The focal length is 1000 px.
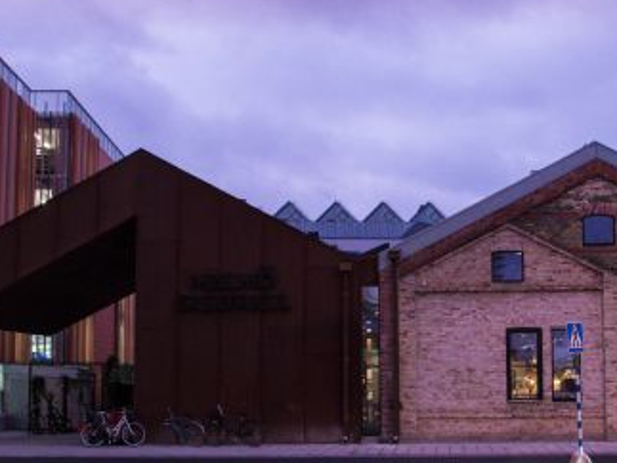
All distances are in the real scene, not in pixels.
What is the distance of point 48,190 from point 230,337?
102ft

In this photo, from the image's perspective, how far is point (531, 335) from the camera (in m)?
29.7

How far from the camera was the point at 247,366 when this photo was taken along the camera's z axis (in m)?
30.7

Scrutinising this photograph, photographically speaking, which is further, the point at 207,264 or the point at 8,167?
the point at 8,167

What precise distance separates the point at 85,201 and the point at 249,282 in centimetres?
569

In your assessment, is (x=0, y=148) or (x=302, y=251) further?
(x=0, y=148)

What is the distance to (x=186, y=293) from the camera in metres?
31.3

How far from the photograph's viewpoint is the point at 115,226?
103 ft

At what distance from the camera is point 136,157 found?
31880mm

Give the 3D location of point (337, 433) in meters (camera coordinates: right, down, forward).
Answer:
(0.86, 6.11, 30.04)

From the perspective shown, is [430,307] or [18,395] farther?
[18,395]

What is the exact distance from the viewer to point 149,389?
30908 millimetres

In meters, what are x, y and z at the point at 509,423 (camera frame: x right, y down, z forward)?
(6.00, 5.76, 29.27)

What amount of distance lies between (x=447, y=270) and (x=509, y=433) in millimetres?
5271

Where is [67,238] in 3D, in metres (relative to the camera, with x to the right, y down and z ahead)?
(-7.33, 0.23, 31.44)

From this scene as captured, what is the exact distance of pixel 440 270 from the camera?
30479 mm

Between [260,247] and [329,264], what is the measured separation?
2197 mm

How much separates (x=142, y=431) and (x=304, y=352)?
17.9 feet

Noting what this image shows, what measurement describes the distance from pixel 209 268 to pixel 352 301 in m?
4.55

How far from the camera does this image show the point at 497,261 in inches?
1192

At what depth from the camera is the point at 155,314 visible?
31253mm
